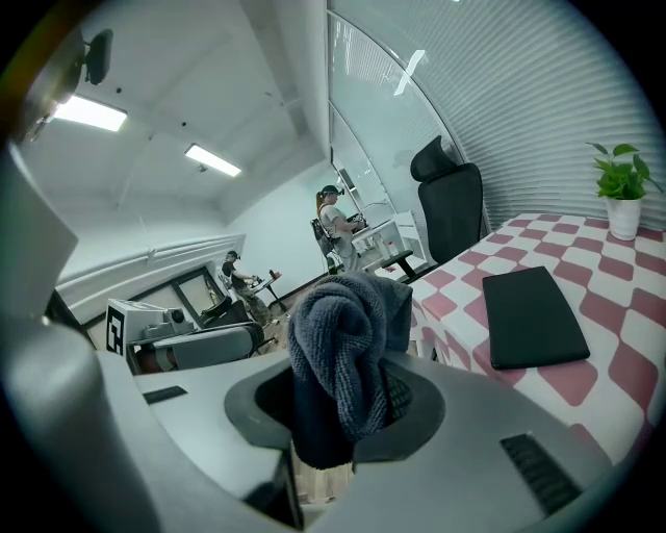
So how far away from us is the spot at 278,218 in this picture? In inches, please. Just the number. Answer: 139.7
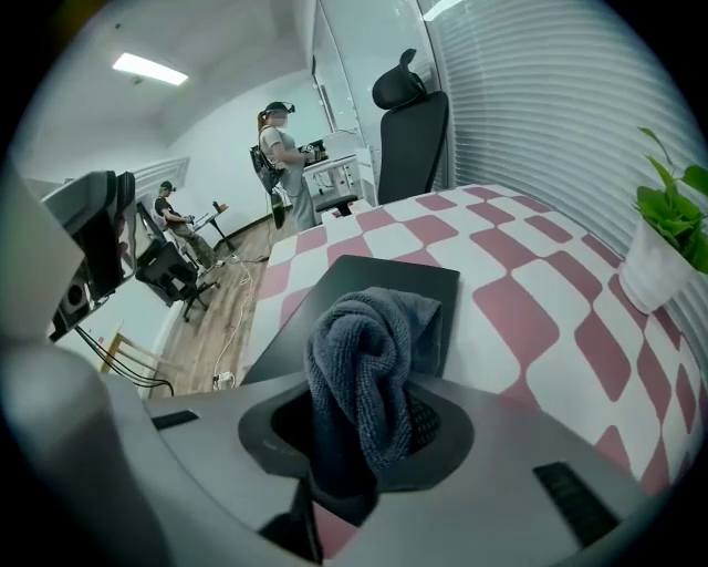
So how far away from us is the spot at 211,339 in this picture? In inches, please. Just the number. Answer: 49.7
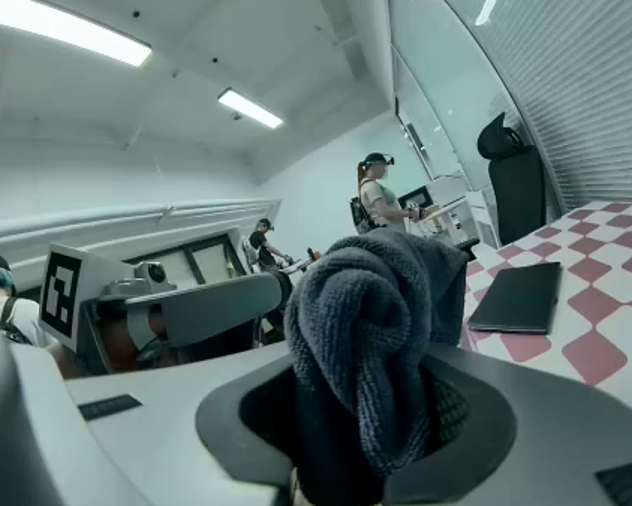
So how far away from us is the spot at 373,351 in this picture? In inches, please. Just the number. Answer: 2.5
